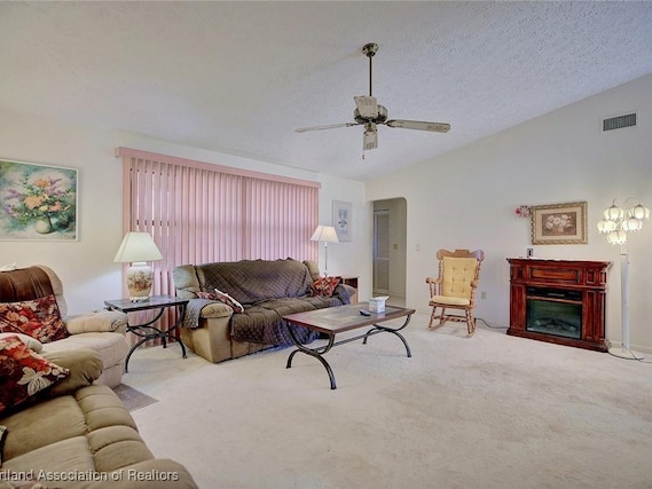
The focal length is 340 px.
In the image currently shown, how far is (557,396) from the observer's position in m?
2.57

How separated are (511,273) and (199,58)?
13.9ft

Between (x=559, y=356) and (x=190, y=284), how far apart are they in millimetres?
4050

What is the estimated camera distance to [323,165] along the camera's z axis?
547cm

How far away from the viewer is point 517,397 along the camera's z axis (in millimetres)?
2551

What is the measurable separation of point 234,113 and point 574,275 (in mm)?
4248

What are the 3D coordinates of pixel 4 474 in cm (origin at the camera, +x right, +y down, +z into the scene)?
(-97, 69, 106)

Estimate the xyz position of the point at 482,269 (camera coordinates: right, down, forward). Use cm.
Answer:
(236, 38, 505)

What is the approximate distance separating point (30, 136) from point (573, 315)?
601cm

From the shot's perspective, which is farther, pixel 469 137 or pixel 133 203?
pixel 469 137

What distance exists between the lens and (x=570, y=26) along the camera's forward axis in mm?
2807

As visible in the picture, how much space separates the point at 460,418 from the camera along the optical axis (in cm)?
226

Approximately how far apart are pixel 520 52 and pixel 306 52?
1.97m

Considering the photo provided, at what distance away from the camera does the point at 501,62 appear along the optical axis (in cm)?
321

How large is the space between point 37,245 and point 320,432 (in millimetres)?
3155

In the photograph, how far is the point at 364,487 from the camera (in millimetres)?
1634

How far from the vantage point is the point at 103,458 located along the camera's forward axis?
1186 millimetres

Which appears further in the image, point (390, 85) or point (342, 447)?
point (390, 85)

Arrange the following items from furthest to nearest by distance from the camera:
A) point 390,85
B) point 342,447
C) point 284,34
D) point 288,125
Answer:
point 288,125 → point 390,85 → point 284,34 → point 342,447

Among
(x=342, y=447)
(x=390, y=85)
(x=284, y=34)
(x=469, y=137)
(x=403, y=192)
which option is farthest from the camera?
(x=403, y=192)

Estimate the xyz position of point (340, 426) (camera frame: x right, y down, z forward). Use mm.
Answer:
(97, 1162, 2174)

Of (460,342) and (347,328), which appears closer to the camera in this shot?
(347,328)

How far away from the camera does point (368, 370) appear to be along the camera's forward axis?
312 centimetres
